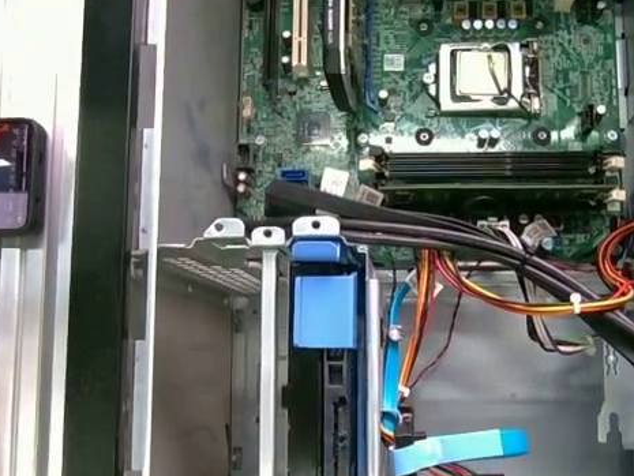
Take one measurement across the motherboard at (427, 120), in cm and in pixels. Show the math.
Physical span: about 24.3 cm
Endpoints: (240, 120), (619, 120)
Span in pixels = 619 - 240 = 379 px
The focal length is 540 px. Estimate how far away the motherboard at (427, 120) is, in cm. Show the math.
Depth = focal length * physical span / span in pixels = 540 * 24.3 / 379 = 34.6 cm
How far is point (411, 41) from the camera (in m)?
0.350
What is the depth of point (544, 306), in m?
0.250
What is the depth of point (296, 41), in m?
0.339
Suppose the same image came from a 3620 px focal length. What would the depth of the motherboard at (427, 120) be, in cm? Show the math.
Depth = focal length * physical span / span in pixels = 3620 * 24.3 / 379 = 232.1 cm
